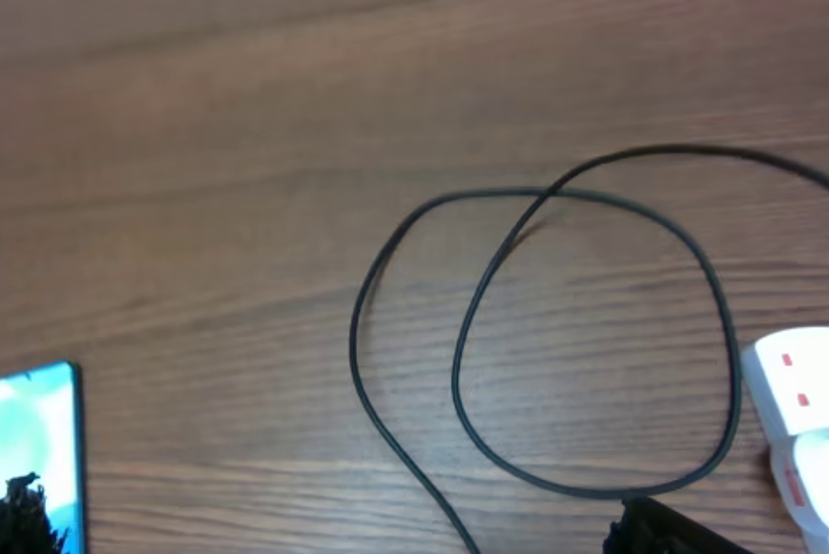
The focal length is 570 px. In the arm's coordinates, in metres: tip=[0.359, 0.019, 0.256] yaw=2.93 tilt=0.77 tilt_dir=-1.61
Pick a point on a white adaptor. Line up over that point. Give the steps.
White adaptor: pixel (822, 377)
Spot straight below the gripper: (417, 514)
Error right in the image ≈ 0.222 m
Error up in the image ≈ 0.070 m
Image right, in the arm's axes = (cos(yaw), sin(yaw)) = (cos(2.93), sin(2.93)) = (-0.978, 0.210)
Image up, in the arm's axes = (-sin(yaw), cos(yaw)) = (-0.210, -0.978)
Move = error right * image right + error up * image up = 0.222 * (-0.978, 0.210) + 0.070 * (-0.210, -0.978) = (-0.232, -0.022) m
Goal = tip + move = (0.359, 0.019) + (-0.232, -0.022) = (0.127, -0.003) m
Distance to move = sqrt((-0.232)^2 + (-0.022)^2) = 0.233 m
Already lined up (within 0.02 m)? 0.233 >= 0.02, so no
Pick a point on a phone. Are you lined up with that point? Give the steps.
Phone: pixel (34, 398)
Spot straight below the gripper: (417, 514)
Error right in the image ≈ -0.271 m
Error up in the image ≈ 0.078 m
Image right, in the arm's axes = (cos(yaw), sin(yaw)) = (cos(2.93), sin(2.93)) = (-0.978, 0.210)
Image up, in the arm's axes = (-sin(yaw), cos(yaw)) = (-0.210, -0.978)
Move = error right * image right + error up * image up = -0.271 * (-0.978, 0.210) + 0.078 * (-0.210, -0.978) = (0.249, -0.133) m
Goal = tip + move = (0.359, 0.019) + (0.249, -0.133) = (0.608, -0.114) m
Distance to move = sqrt(0.249^2 + (-0.133)^2) = 0.282 m
Lined up (within 0.02 m)? 0.282 >= 0.02, so no
